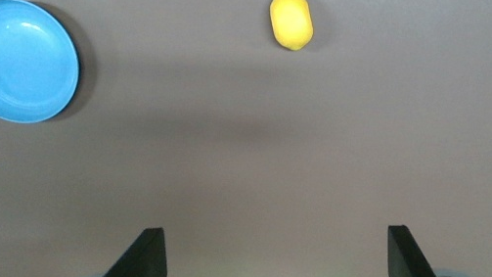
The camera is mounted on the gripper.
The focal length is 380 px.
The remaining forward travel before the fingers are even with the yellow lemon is 37.9 cm.
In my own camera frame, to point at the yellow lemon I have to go up.
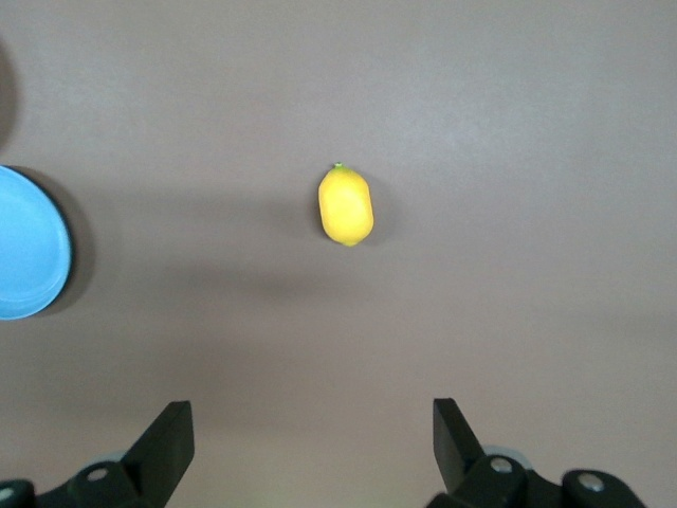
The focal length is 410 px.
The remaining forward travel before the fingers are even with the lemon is 28.1 cm.
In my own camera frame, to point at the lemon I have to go up.
